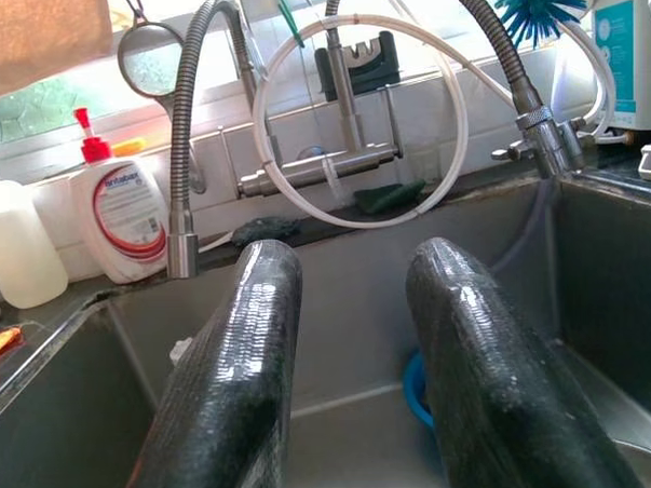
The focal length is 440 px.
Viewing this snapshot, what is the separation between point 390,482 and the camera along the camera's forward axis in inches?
16.12

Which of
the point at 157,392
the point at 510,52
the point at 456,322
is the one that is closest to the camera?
the point at 456,322

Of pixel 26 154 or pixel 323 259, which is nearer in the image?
pixel 323 259

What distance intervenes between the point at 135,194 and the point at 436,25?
0.430 m

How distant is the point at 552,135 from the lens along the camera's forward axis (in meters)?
0.307

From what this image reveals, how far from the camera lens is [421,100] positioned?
1.565ft

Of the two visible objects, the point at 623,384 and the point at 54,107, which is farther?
the point at 54,107

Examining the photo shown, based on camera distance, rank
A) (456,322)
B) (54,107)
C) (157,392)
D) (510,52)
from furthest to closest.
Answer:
(54,107) > (157,392) > (510,52) > (456,322)

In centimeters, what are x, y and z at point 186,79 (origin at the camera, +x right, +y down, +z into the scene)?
(-10.6, -12.5, 32.0)

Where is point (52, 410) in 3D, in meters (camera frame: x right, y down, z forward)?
(-0.220, 0.134, 0.343)

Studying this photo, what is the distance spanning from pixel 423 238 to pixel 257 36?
0.278 m

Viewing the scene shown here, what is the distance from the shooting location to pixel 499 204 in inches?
18.45

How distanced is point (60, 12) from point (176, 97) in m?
0.244

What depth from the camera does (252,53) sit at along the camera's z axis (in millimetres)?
420

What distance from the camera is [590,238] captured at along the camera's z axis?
0.415 m

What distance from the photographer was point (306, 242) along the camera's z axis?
46.2 cm

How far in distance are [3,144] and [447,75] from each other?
572 mm

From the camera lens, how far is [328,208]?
494mm

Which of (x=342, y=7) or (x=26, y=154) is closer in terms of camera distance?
(x=342, y=7)

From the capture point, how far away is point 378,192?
48.9cm

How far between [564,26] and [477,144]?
0.631 feet

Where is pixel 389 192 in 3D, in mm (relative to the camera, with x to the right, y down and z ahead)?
(70, -58, 473)

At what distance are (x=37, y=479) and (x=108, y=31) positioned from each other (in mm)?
421
